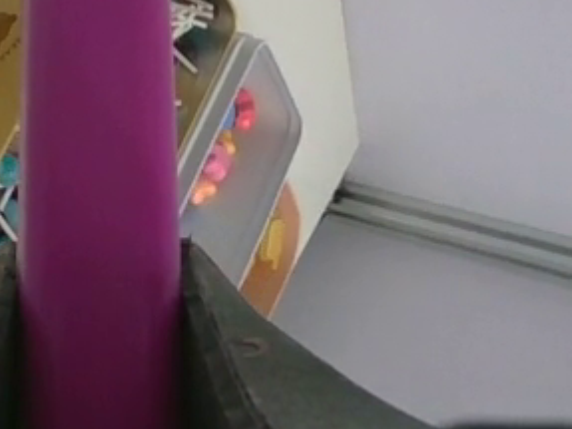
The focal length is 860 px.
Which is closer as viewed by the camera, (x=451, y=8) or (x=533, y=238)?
(x=451, y=8)

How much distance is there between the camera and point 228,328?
10.4cm

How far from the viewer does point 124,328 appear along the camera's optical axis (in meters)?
0.111

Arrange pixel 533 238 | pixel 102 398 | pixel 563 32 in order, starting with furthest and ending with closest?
pixel 533 238 → pixel 563 32 → pixel 102 398

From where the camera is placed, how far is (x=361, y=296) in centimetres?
81.3

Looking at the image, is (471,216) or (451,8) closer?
(451,8)

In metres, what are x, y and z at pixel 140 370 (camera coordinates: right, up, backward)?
(-0.019, -0.020, -0.111)

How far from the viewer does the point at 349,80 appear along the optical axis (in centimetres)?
75.1

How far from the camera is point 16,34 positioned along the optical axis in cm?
31.9

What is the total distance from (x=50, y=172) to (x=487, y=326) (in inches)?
27.64

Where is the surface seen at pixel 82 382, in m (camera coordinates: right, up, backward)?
(-0.026, -0.021, -0.109)

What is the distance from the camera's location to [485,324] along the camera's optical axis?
0.782 m

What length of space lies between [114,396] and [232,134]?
424 mm

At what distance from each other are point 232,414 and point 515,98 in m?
0.653

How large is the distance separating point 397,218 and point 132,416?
2.438 feet

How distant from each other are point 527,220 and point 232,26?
1.463ft

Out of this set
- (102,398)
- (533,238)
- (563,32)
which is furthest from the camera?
(533,238)

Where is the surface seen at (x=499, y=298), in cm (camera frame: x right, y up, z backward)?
(17.6, -7.0, -79.6)

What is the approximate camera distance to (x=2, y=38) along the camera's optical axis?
32.1cm

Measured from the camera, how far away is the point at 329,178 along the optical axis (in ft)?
2.517

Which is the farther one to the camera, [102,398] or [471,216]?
[471,216]

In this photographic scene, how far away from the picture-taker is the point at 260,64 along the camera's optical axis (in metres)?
0.463
